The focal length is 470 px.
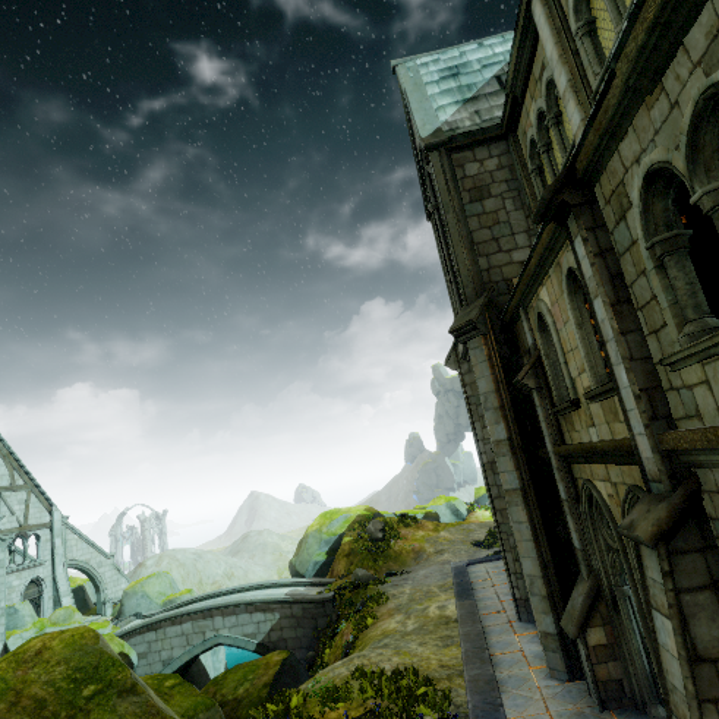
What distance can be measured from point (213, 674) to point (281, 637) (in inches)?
370

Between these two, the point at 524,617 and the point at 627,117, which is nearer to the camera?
the point at 627,117

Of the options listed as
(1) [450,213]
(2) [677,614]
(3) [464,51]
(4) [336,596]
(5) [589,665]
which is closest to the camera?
(2) [677,614]

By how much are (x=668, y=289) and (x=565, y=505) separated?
6359 mm

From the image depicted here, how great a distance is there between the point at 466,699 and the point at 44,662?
9.36m

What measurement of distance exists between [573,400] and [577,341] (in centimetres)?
128

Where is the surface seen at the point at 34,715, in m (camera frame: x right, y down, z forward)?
(-6.21, 6.83, 9.11)

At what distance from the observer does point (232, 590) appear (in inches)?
1035

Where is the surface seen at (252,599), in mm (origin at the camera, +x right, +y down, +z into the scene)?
(-5172, 11743, 22970)

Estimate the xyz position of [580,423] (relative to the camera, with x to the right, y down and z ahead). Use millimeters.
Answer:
(4132, 1203, 8610)

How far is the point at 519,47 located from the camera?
1057 centimetres

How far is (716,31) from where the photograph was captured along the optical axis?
3.41 metres

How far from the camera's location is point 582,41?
834 centimetres

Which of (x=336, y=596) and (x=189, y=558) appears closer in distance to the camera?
(x=336, y=596)

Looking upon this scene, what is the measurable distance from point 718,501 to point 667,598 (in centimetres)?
115

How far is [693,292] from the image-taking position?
4.68 m

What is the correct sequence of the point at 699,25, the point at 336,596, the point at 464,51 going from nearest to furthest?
1. the point at 699,25
2. the point at 464,51
3. the point at 336,596

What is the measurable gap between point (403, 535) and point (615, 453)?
80.1 feet

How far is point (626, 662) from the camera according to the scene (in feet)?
28.6

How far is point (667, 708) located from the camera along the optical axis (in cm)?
513

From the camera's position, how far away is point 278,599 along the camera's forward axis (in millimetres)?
22765

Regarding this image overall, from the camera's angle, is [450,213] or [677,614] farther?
[450,213]

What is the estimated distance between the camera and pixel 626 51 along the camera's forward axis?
424cm
